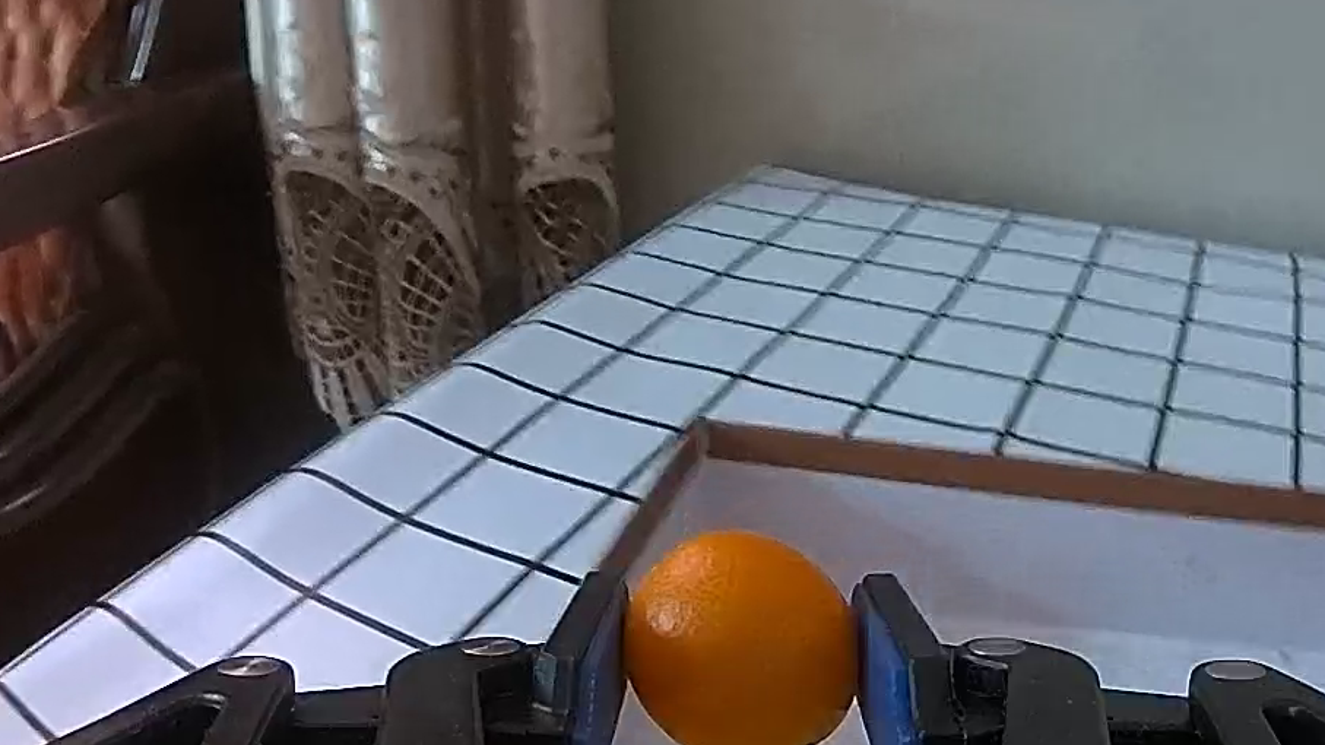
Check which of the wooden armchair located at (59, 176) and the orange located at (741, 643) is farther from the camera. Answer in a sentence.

I think the wooden armchair.

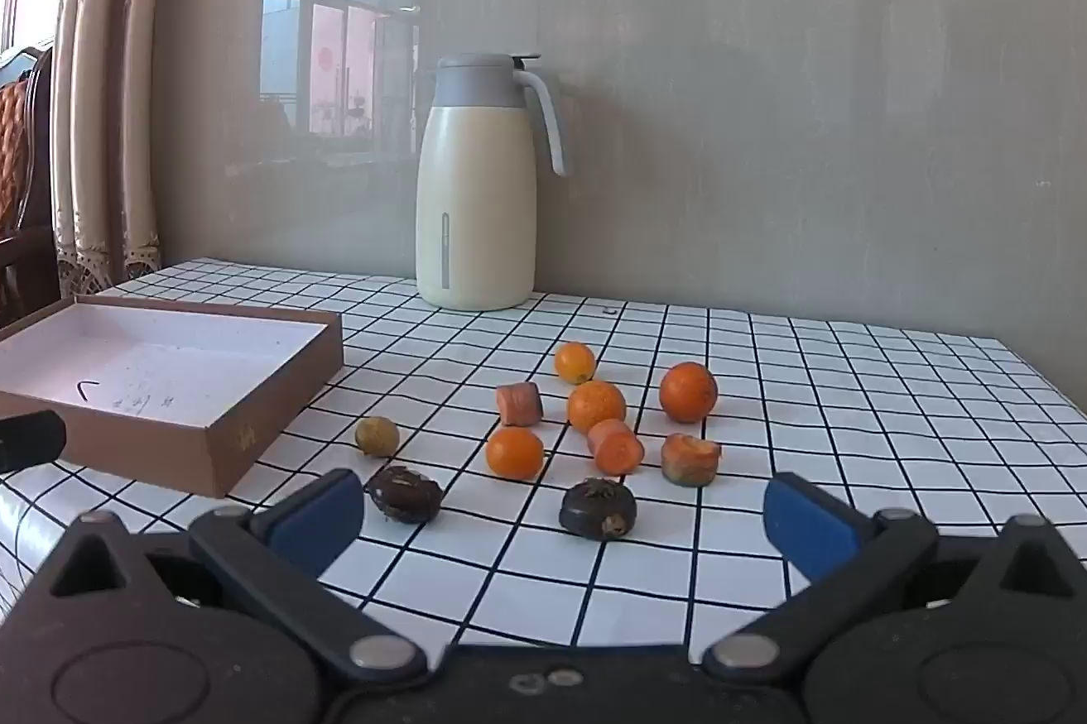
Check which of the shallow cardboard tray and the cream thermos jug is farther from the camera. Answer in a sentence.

I think the cream thermos jug.

